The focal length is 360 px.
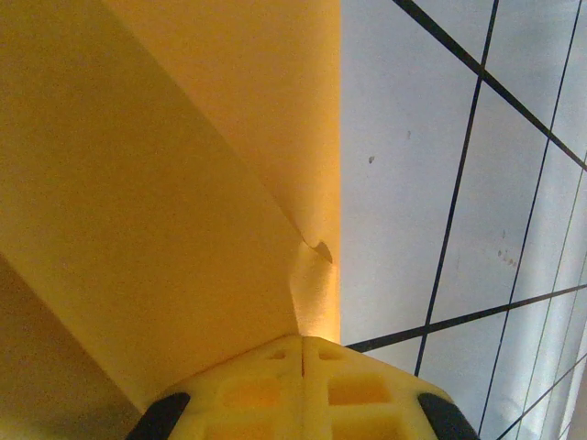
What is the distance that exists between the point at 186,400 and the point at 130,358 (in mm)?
14

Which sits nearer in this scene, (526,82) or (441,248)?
(441,248)

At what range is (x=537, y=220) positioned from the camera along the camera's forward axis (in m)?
0.21

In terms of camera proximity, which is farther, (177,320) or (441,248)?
(441,248)

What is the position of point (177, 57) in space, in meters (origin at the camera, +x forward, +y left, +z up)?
(0.061, 0.019, 0.028)

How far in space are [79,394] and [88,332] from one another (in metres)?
0.01

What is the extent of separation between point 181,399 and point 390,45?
0.317 ft

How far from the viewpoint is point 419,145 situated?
115 mm

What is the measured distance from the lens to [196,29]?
62 mm

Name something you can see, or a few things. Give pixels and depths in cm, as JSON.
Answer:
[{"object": "paper", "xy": [165, 183], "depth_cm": 6.5}]

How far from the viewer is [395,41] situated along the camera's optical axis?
9.8cm

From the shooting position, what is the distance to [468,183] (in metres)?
0.14

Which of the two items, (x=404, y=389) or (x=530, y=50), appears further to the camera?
(x=530, y=50)

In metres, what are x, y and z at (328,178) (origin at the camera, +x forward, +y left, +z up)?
(0.089, -0.009, 0.011)

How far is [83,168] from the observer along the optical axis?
56 millimetres

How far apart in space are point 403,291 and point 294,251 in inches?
2.19

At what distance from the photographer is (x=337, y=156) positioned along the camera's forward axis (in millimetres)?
91

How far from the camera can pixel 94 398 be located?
66 millimetres
